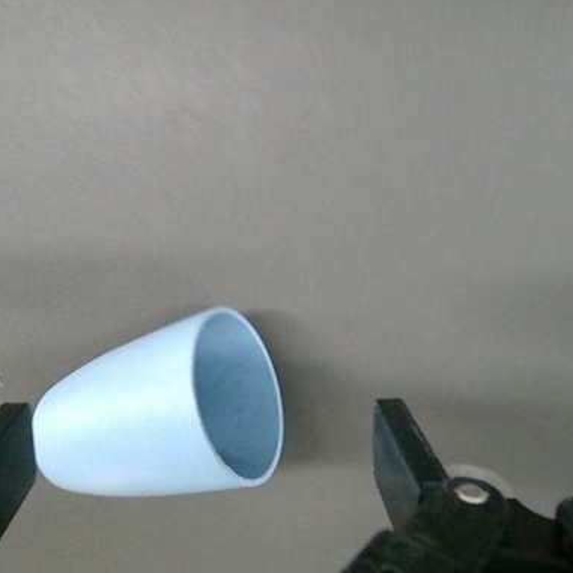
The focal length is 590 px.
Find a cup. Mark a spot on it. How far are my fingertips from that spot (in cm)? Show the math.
Where the fingertips would meet: at (205, 438), depth ≈ 16.4 cm
Cup: at (172, 414), depth ≈ 23.3 cm
Ahead = object depth − fingertip depth = 23.3 − 16.4 = 6.9 cm
Right of the fingertips ≈ -1.8 cm
Down from the fingertips ≈ 1.6 cm
Distance = √(ahead² + right² + down²) = √(6.9² + (-1.8)² + 1.6²) = 7.3 cm
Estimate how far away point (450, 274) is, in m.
0.27
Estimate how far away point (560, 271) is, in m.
0.26
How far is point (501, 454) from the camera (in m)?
0.27
